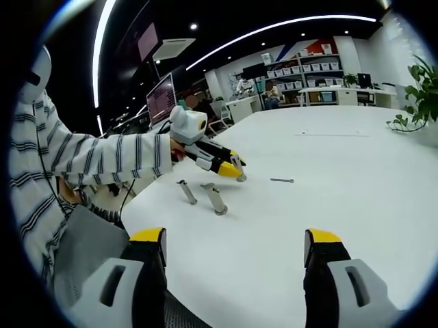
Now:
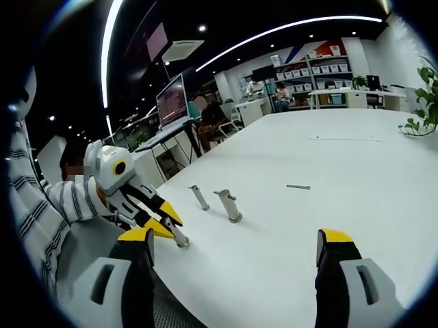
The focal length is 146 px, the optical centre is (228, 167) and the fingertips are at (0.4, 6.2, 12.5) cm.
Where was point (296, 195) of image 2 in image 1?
[280, 188]
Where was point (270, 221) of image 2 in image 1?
[254, 213]
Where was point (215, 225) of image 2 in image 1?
[201, 218]
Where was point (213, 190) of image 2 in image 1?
[200, 183]
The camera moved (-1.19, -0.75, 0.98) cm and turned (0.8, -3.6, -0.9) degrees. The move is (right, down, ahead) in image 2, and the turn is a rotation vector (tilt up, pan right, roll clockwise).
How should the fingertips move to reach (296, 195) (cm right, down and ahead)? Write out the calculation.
Match in image 1: (280, 188)
Lens distortion: small
Corrected for the turn = (280, 188) rotated by (-0.8, 3.6, 0.9) degrees = (290, 192)
Parallax in x = 290 - 296 = -6 px, too small to triangulate
Estimated depth ≈ 26.0 cm
Right of the camera ≈ 13.3 cm
Down from the camera ≈ 5.4 cm
From the fingertips = (right, down, depth) - fingertips = (13.3, 5.4, 26.0) - (0.4, 6.2, 12.5) = (12.9, -0.8, 13.5) cm
Between the fingers? no
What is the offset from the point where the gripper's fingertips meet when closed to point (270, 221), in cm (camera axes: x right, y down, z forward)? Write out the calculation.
Match in image 1: (254, 213)
Lens distortion: small
Corrected for the turn = (254, 213) rotated by (-0.8, 3.6, 0.9) degrees = (263, 216)
Parallax in x = 263 - 270 = -7 px, too small to triangulate
Estimated depth ≈ 22.9 cm
Right of the camera ≈ 7.2 cm
Down from the camera ≈ 9.1 cm
From the fingertips = (right, down, depth) - fingertips = (7.2, 9.1, 22.9) - (0.4, 6.2, 12.5) = (6.8, 2.9, 10.4) cm
Between the fingers? no
